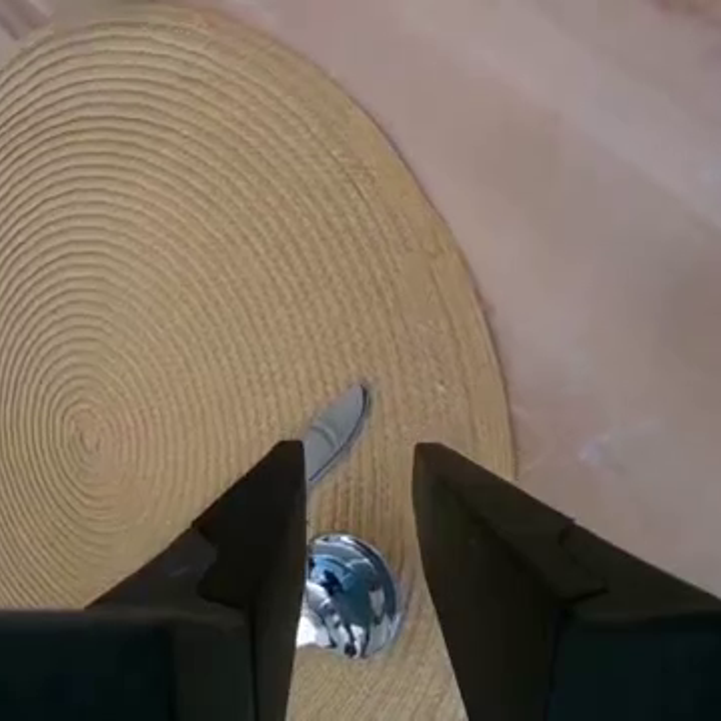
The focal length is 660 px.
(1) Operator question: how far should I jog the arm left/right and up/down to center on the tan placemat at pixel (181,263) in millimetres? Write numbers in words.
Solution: sixty millimetres left, then two millimetres up
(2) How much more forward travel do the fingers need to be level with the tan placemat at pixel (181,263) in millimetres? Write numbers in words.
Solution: one hundred sixty millimetres
